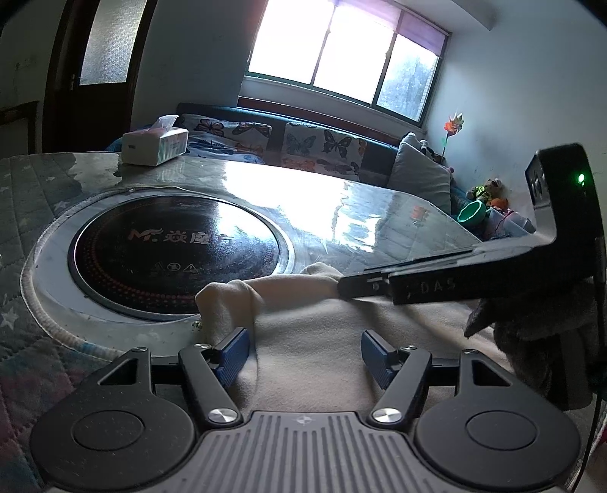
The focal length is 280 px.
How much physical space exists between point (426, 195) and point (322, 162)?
0.89 metres

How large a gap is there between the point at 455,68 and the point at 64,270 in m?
3.42

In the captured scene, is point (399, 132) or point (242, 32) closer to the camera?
point (242, 32)

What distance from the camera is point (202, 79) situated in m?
1.53

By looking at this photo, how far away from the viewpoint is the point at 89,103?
56.37 inches

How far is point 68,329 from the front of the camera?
0.14m

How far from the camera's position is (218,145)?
154.2 centimetres

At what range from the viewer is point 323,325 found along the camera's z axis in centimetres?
17.9

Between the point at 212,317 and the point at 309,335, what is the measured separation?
0.197 feet

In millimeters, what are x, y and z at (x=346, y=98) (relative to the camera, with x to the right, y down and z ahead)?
(424, -1706, 2469)

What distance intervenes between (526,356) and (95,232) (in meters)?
0.39

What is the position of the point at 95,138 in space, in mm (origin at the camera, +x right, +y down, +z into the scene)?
(-1615, -989, 1570)

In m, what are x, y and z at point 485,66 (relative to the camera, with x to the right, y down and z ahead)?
(1.745, -1.936, 1.770)

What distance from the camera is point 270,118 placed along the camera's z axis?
1.69 m

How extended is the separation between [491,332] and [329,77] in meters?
2.88

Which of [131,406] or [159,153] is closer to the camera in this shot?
[131,406]

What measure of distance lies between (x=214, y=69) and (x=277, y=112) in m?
0.66

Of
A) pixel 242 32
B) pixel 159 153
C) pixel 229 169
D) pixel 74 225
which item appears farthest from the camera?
pixel 242 32

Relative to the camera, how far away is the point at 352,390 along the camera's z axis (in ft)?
0.46

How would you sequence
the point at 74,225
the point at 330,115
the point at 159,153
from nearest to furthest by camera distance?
the point at 74,225 → the point at 159,153 → the point at 330,115

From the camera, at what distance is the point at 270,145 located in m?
1.74

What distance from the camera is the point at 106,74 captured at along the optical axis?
4.735 feet

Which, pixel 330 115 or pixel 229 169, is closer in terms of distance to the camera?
pixel 229 169
